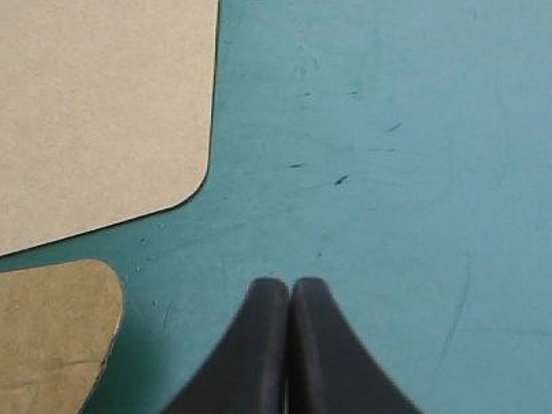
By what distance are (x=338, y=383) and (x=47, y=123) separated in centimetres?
21.9

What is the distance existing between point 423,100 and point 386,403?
0.697 ft

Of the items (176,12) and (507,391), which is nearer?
(507,391)

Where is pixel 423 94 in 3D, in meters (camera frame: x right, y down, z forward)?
(0.062, -0.047, 0.278)

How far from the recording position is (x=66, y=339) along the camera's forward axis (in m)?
0.235

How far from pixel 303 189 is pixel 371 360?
17.1 cm

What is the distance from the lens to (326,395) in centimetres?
8.3

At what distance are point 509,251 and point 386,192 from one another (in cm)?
4.9

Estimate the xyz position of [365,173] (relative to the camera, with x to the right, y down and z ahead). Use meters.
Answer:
(0.035, -0.013, 0.264)

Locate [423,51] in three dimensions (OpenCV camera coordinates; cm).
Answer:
(6.4, -6.8, 28.7)

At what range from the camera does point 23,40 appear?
290mm

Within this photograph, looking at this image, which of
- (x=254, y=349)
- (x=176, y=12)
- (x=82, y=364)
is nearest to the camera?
(x=254, y=349)

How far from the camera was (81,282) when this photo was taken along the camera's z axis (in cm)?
24.6

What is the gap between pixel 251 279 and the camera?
24.8 centimetres

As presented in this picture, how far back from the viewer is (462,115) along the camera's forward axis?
274 millimetres

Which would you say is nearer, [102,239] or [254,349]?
[254,349]

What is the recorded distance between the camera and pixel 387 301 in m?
0.244

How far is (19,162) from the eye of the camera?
26.6cm

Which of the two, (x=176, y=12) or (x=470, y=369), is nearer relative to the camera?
(x=470, y=369)

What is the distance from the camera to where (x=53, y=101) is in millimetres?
277

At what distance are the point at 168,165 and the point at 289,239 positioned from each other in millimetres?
56

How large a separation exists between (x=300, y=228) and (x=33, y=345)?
102 mm

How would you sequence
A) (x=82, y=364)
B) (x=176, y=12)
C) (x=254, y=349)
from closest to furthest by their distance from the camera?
(x=254, y=349)
(x=82, y=364)
(x=176, y=12)
